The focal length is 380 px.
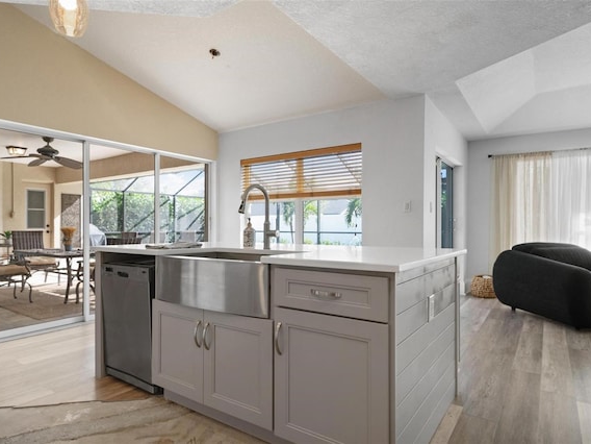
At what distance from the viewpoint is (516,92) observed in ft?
15.2

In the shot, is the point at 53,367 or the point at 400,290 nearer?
the point at 400,290

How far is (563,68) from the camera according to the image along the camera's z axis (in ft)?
13.6

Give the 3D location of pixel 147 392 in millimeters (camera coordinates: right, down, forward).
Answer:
(-903, 1035, 2305)

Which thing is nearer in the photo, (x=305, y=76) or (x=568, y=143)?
(x=305, y=76)

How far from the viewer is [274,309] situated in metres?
1.71

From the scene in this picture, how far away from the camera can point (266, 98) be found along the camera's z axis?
4.62 meters

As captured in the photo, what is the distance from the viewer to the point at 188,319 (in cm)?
204

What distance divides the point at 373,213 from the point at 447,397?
2465 mm

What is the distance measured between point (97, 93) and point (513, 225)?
5.77 metres

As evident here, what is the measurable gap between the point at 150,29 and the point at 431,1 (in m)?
2.52

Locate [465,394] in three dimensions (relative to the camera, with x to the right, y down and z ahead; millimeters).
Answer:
(1037, 1051, 2351)

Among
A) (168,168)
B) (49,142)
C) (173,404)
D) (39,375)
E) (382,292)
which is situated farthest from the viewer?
(168,168)

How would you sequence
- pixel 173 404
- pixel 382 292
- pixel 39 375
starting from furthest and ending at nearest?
pixel 39 375
pixel 173 404
pixel 382 292

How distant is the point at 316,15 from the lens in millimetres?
2695

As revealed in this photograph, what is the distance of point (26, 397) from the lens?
2.24m

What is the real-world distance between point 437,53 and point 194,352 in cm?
289

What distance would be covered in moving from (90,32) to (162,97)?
126 centimetres

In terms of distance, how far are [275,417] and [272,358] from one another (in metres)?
0.26

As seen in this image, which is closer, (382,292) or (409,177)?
(382,292)

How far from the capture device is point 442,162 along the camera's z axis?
540 cm

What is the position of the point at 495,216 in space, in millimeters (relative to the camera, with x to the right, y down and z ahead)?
(3024, -86, 5830)

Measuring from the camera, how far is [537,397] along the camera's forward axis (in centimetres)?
232
